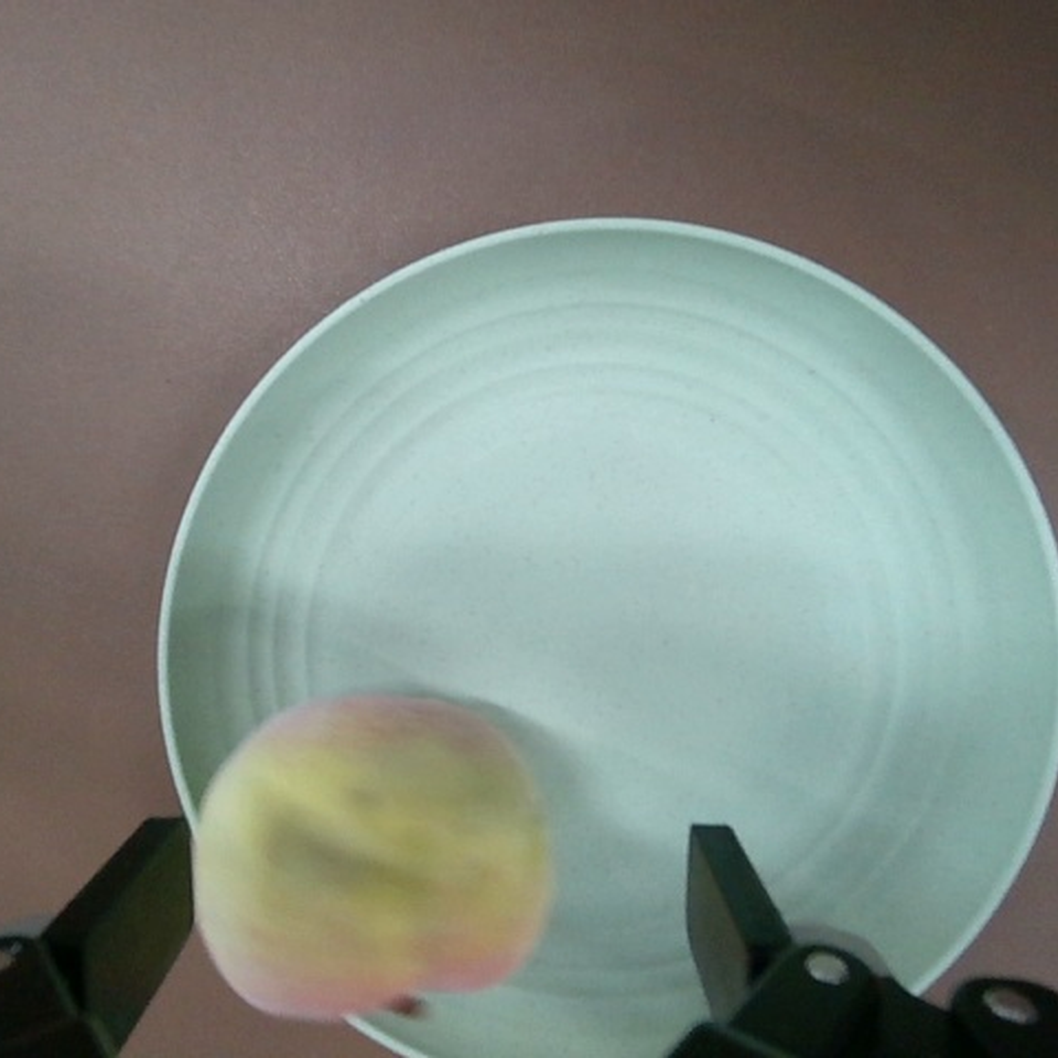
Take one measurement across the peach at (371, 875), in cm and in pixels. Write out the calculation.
Physical size ~ 7.3 cm
Endpoints: (349, 697), (388, 1005)
Size in pixels = sqrt((388 - 349)**2 + (1005 - 697)**2) = 310 px
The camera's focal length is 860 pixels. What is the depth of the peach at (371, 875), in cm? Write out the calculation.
Distance from the camera = focal length * physical size / size in pixels = 860 * 7.3 / 310 = 20.3 cm
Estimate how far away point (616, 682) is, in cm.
23.8
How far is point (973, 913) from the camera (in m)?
0.213
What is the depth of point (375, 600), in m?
0.239
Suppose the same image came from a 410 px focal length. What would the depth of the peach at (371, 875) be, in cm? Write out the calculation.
Distance from the camera = focal length * physical size / size in pixels = 410 * 7.3 / 310 = 9.7 cm
